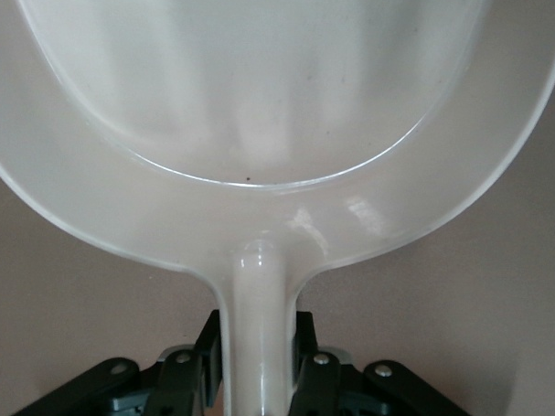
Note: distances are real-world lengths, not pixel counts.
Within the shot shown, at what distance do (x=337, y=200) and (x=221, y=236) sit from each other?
58mm

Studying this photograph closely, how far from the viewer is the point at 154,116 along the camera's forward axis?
0.173m

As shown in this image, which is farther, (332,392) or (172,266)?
(172,266)

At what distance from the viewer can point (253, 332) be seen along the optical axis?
14.0cm

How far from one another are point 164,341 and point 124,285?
0.047 meters

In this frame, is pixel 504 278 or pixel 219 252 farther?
pixel 504 278

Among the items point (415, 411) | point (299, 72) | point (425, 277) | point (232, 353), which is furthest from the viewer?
point (425, 277)

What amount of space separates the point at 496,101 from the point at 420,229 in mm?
63

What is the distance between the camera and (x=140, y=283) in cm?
21.2

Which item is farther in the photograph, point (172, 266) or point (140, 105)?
point (140, 105)

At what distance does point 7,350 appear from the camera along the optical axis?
0.230m

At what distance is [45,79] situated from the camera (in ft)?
0.526

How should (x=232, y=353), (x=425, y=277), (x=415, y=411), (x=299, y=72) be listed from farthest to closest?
1. (x=425, y=277)
2. (x=299, y=72)
3. (x=232, y=353)
4. (x=415, y=411)

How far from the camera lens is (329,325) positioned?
0.224m

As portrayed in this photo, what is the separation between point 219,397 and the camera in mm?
233

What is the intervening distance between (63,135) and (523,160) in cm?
22.7

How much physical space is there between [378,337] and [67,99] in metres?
0.222

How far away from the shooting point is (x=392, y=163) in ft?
0.561

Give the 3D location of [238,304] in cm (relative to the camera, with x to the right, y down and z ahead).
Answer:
(-1.6, 3.9, 14.2)

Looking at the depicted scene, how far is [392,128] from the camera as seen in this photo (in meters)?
0.172

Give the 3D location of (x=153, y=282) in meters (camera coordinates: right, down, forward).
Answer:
(-0.074, 0.044, 0.211)

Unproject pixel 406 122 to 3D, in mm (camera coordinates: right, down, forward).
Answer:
(63, -42, 171)
